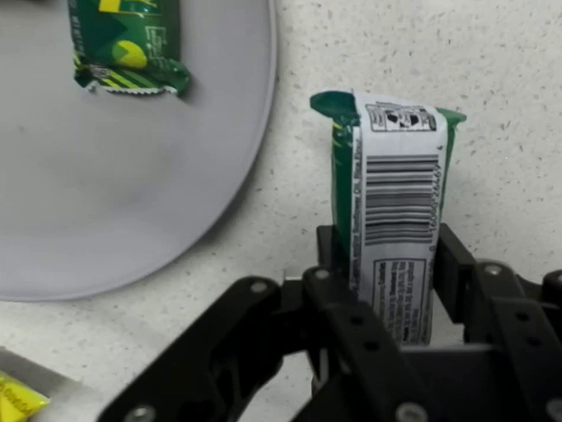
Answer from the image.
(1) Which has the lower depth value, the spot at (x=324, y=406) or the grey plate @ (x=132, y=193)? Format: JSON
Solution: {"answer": "spot at (x=324, y=406)"}
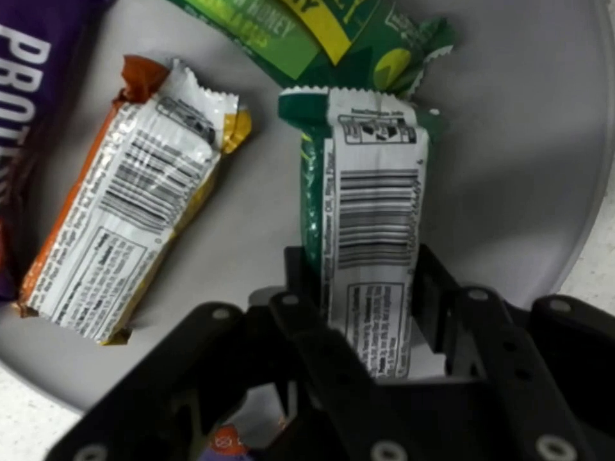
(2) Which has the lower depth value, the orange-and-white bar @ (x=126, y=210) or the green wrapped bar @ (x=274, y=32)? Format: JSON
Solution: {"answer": "green wrapped bar"}
